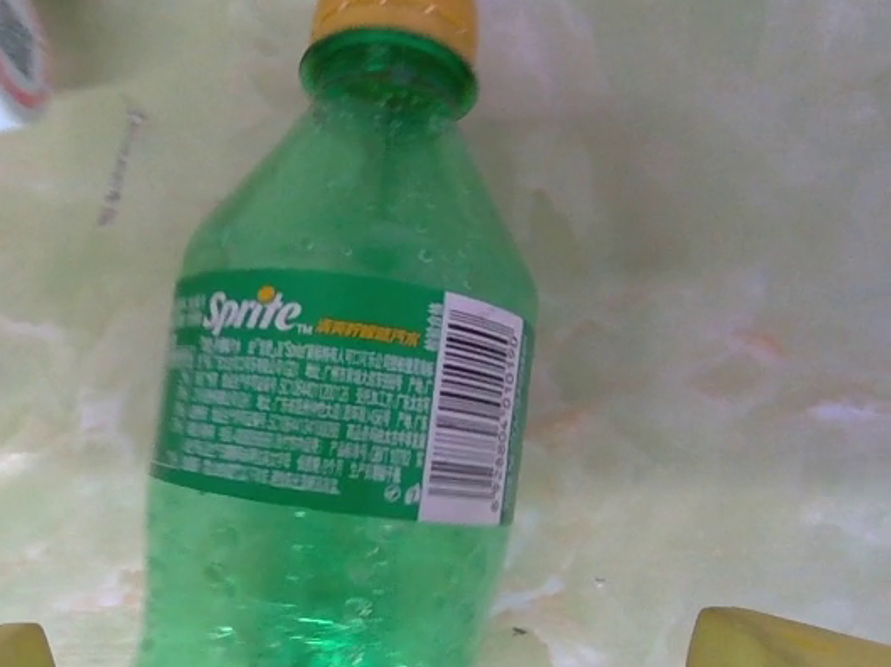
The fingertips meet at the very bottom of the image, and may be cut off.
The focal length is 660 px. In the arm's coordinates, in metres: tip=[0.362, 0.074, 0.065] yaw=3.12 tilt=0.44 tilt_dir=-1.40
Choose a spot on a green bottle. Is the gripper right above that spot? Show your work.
Green bottle: pixel (339, 450)
Spot straight below the gripper: (369, 648)
Gap right in the image ≈ -0.003 m
Gap up in the image ≈ 0.029 m
Image right, in the arm's axes = (cos(yaw), sin(yaw)) = (cos(3.12), sin(3.12)) = (-1.000, 0.022)
Image up, in the arm's axes = (-sin(yaw), cos(yaw)) = (-0.022, -1.000)
Move = gap right × image right + gap up × image up = -0.003 × (-1.000, 0.022) + 0.029 × (-0.022, -1.000) = (0.002, -0.029) m
Goal = tip + move = (0.362, 0.074) + (0.002, -0.029) = (0.364, 0.045) m
Distance to move = √(0.002² + (-0.029)²) = 0.029 m
Lined up (within 0.02 m)? 0.029 ≥ 0.02, so no
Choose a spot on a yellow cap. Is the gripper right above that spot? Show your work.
Yellow cap: pixel (440, 12)
Spot straight below the gripper: (369, 648)
Gap right in the image ≈ 0.013 m
Gap up in the image ≈ 0.098 m
Image right, in the arm's axes = (cos(yaw), sin(yaw)) = (cos(3.12), sin(3.12)) = (-1.000, 0.022)
Image up, in the arm's axes = (-sin(yaw), cos(yaw)) = (-0.022, -1.000)
Move = gap right × image right + gap up × image up = 0.013 × (-1.000, 0.022) + 0.098 × (-0.022, -1.000) = (-0.015, -0.098) m
Goal = tip + move = (0.362, 0.074) + (-0.015, -0.098) = (0.347, -0.024) m
Distance to move = √((-0.015)² + (-0.098)²) = 0.099 m
Lined up (within 0.02 m)? 0.099 ≥ 0.02, so no
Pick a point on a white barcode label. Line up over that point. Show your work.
White barcode label: pixel (477, 378)
Spot straight below the gripper: (369, 648)
Gap right in the image ≈ 0.016 m
Gap up in the image ≈ 0.037 m
Image right, in the arm's axes = (cos(yaw), sin(yaw)) = (cos(3.12), sin(3.12)) = (-1.000, 0.022)
Image up, in the arm's axes = (-sin(yaw), cos(yaw)) = (-0.022, -1.000)
Move = gap right × image right + gap up × image up = 0.016 × (-1.000, 0.022) + 0.037 × (-0.022, -1.000) = (-0.017, -0.037) m
Goal = tip + move = (0.362, 0.074) + (-0.017, -0.037) = (0.345, 0.037) m
Distance to move = √((-0.017)² + (-0.037)²) = 0.041 m
Lined up already (within 0.02 m)? 0.041 ≥ 0.02, so no
